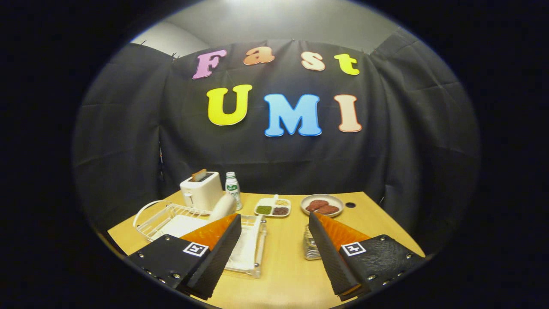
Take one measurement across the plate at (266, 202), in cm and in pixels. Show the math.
Real size ≈ 14.9 cm
Edges: (255, 205), (290, 205)
Size in pixels = 290 - 255 = 35 px
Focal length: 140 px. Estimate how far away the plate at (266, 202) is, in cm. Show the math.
Distance = focal length · real size / size in pixels = 140 · 14.9 / 35 = 59.6 cm
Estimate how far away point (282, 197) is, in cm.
68.4
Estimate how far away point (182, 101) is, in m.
0.796
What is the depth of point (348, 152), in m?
0.848
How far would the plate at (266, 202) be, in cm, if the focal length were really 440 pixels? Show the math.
Distance = focal length · real size / size in pixels = 440 · 14.9 / 35 = 187.3 cm
